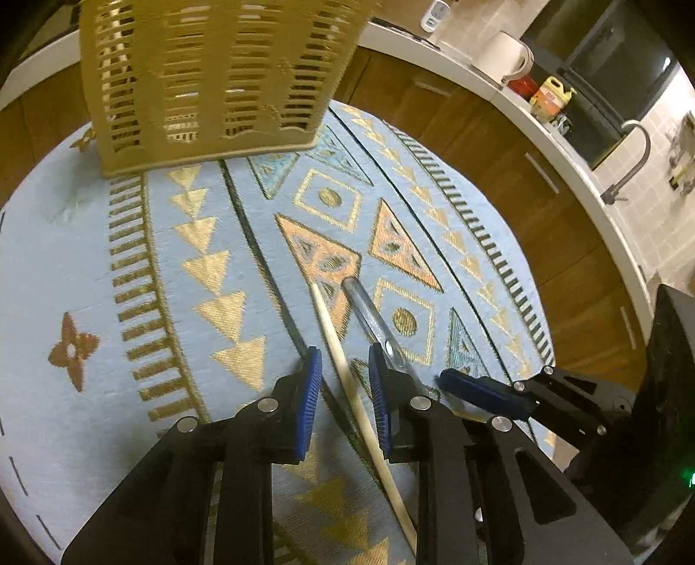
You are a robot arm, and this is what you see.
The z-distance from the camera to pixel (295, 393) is 3.2 inches.
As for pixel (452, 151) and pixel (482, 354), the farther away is pixel (452, 151).
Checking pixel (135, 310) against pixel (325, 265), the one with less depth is pixel (135, 310).
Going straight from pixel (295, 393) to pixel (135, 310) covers 3.9 inches.
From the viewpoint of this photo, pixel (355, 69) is 14.5 inches away.
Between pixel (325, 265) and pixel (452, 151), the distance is 32.2 inches.
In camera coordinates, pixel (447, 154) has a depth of 30.3 inches.
